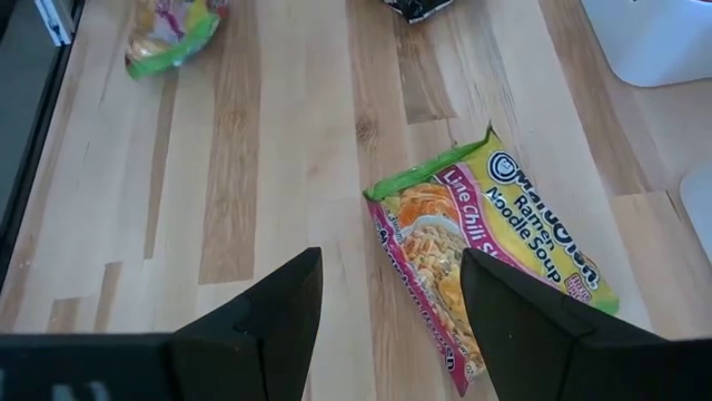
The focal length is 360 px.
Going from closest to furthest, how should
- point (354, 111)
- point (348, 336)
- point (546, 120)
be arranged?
1. point (348, 336)
2. point (546, 120)
3. point (354, 111)

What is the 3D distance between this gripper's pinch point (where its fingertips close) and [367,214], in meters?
0.17

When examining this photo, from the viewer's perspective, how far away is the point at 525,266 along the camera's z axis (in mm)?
209

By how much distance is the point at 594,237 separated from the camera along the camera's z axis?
0.24 m

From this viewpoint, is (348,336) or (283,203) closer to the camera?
(348,336)

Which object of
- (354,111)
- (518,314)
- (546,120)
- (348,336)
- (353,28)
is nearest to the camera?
(518,314)

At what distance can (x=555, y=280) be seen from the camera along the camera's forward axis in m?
0.21

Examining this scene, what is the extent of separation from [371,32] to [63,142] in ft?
1.07

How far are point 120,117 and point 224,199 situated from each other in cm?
16.0

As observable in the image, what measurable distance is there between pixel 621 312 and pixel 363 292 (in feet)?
0.55

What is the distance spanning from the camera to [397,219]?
232 millimetres

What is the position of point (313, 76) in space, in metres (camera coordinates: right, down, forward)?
(-0.045, -0.118, 0.338)

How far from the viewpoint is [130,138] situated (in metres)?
0.35

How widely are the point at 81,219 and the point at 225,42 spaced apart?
219 mm

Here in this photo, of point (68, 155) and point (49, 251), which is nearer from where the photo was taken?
point (49, 251)

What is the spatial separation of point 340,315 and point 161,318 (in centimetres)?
14.2

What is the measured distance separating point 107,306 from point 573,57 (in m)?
0.43

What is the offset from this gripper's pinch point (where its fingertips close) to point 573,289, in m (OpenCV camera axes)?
(0.112, 0.031, 0.097)

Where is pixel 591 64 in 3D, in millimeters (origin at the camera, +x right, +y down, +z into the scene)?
(189, -113, 293)

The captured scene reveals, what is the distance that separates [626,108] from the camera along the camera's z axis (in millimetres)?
274

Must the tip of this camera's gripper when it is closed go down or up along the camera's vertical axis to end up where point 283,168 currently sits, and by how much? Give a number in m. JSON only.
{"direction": "up", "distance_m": 0.047}

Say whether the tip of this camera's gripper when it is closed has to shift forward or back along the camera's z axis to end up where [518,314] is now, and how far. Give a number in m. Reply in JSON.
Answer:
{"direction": "back", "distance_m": 0.035}

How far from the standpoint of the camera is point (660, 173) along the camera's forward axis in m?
0.25

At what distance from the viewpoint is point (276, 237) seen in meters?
0.28

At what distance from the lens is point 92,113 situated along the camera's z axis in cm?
36.7

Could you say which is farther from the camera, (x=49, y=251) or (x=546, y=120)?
(x=49, y=251)

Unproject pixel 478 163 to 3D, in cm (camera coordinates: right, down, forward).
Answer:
(8.0, -2.6, 24.4)
